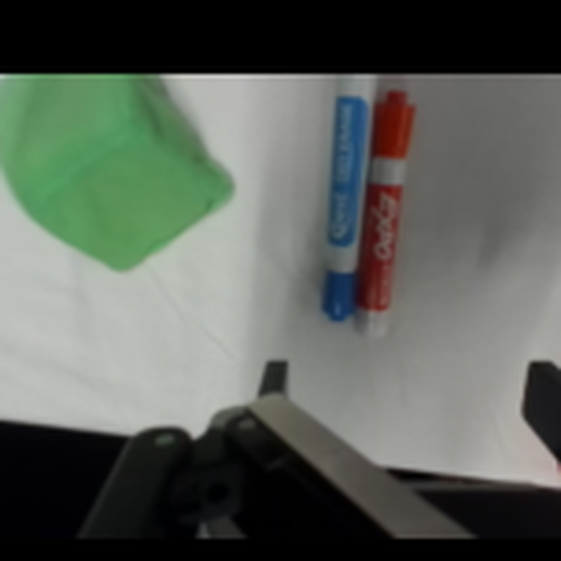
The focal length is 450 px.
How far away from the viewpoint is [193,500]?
0.099 metres

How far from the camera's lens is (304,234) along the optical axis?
237mm

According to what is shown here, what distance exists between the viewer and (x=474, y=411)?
0.856 feet

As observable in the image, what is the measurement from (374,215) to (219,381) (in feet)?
0.449

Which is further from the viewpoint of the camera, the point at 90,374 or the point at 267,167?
the point at 90,374

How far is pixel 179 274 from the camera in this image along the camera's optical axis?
0.252m

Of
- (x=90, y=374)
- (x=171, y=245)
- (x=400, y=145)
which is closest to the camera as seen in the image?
(x=400, y=145)

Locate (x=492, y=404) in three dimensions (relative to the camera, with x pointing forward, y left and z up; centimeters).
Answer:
(25.8, -12.9, -7.5)

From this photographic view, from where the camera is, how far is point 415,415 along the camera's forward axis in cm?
26.6

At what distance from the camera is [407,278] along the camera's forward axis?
23.8 cm

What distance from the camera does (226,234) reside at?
24.2 centimetres

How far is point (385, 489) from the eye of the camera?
3.01 inches

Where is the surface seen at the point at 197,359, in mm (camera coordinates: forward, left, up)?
(269, 49, -48)

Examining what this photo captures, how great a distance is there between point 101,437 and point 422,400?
0.678 feet

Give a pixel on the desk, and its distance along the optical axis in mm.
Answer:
[514, 190], 217 mm

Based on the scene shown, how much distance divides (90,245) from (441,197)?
175mm

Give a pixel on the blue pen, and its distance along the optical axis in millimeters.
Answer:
(345, 208), 215 millimeters

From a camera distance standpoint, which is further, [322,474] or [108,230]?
[108,230]

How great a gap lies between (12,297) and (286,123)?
183 mm
